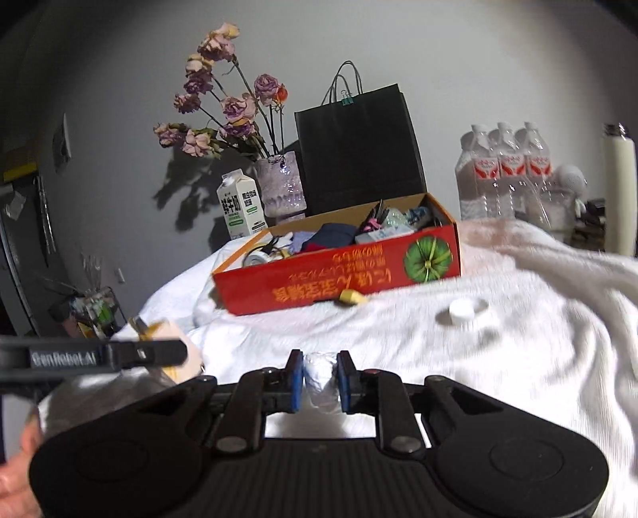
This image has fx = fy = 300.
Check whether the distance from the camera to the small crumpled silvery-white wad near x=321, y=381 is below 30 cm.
yes
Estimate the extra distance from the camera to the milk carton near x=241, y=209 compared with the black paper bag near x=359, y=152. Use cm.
approximately 10.0 cm
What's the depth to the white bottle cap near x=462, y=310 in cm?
approximately 26.6 cm
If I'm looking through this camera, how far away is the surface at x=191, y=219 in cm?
approximately 98.0 cm
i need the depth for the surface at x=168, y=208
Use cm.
approximately 100.9 cm
